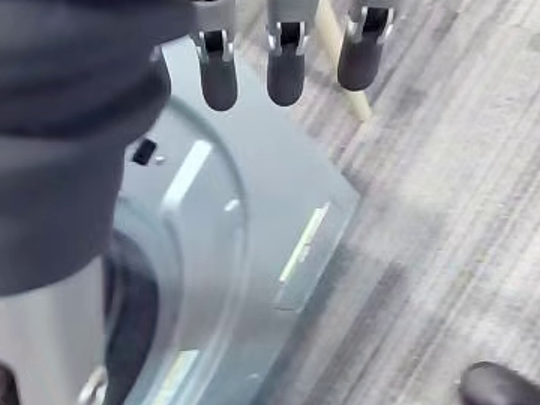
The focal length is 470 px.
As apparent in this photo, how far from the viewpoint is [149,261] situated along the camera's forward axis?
0.342 m

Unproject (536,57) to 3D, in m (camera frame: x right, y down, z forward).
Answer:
(0.341, -0.188, 0.659)

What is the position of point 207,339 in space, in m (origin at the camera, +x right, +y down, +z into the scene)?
(-0.056, 0.123, 0.425)

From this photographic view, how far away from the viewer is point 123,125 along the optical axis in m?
0.058

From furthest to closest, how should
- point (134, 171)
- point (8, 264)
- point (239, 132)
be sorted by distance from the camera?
1. point (239, 132)
2. point (134, 171)
3. point (8, 264)

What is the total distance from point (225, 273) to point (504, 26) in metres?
0.541

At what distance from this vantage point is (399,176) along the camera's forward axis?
2.197 ft

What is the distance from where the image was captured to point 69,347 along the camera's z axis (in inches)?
2.79

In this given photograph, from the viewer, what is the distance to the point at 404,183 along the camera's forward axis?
0.665 metres

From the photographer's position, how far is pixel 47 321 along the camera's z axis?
0.066m

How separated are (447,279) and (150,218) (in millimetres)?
428

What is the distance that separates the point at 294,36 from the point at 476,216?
20.92 inches

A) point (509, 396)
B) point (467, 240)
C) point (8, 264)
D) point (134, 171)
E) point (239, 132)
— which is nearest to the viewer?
point (8, 264)

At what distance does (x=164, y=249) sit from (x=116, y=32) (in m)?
0.305

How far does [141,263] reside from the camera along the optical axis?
0.338 meters

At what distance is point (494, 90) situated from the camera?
2.177 feet

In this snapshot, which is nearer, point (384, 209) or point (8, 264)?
point (8, 264)

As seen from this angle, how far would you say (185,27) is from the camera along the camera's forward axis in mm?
61

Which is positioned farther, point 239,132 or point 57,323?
point 239,132

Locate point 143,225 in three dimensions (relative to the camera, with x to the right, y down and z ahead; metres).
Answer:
(-0.089, 0.017, 0.325)

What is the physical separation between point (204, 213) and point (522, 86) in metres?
0.499

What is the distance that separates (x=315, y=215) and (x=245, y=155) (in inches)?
7.76

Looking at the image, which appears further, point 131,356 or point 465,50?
point 465,50
